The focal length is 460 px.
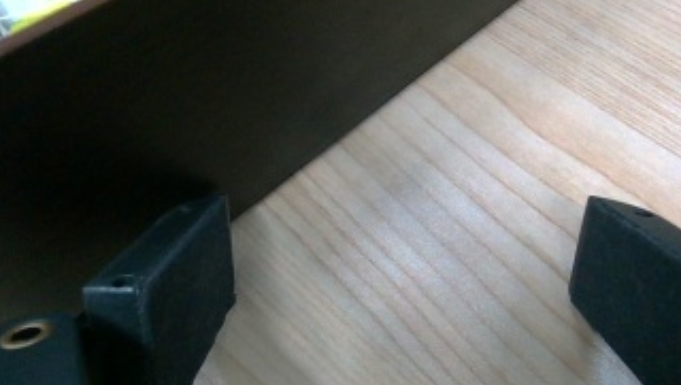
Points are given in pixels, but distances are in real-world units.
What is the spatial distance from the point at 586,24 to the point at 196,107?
0.408 ft

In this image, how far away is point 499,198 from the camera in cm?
11.2

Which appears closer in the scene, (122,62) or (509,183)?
(122,62)

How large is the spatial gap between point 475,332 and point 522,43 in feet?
0.293

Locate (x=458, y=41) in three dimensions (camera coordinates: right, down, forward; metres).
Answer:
(0.034, -0.044, 0.134)

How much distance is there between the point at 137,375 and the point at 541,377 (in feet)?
0.250

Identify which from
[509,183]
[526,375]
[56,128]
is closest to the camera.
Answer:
[56,128]

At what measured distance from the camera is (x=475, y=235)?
108 millimetres

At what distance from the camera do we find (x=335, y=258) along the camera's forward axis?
107mm

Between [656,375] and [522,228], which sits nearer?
[656,375]

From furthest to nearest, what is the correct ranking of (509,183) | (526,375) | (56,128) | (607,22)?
1. (607,22)
2. (509,183)
3. (526,375)
4. (56,128)

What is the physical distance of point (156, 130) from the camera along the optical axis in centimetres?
7.4

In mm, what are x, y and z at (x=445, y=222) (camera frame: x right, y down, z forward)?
(25, 7, 110)

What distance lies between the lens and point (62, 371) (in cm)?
5.0

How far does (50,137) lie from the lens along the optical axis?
62mm

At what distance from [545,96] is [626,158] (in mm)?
27

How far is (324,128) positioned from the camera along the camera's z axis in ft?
0.364

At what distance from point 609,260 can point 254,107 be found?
6.9 cm

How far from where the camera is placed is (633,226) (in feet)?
0.240

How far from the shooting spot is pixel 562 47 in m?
0.137

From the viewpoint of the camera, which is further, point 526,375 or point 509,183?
point 509,183

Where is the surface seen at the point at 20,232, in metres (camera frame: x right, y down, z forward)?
(-0.047, 0.006, 0.068)
